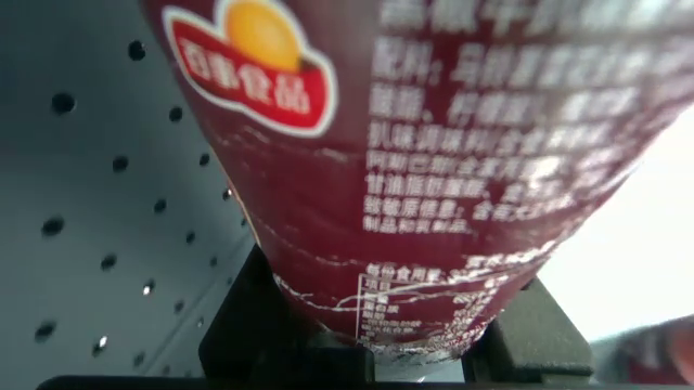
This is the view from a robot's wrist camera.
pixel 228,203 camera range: 16.9 cm
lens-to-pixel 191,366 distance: 19.3 cm
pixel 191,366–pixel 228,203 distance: 9.7 cm
